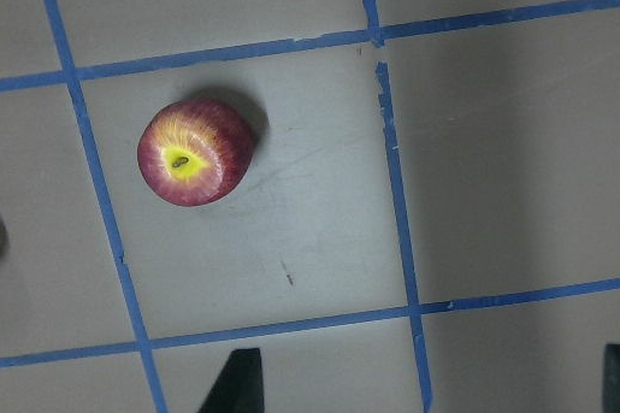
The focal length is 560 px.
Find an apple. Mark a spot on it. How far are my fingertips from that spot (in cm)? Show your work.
Where the fingertips would meet: pixel (429, 357), depth ≈ 16.0 cm
Apple: pixel (196, 143), depth ≈ 39.4 cm
Forward = object depth − fingertip depth = 39.4 − 16.0 = 23.4 cm
Right of the fingertips ≈ -14.7 cm
Down from the fingertips ≈ -6.6 cm
Total distance = √(forward² + right² + down²) = √(23.4² + (-14.7)² + (-6.6)²) = 28.4 cm
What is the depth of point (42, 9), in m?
0.42
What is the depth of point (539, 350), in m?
0.50
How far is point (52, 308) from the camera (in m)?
0.48
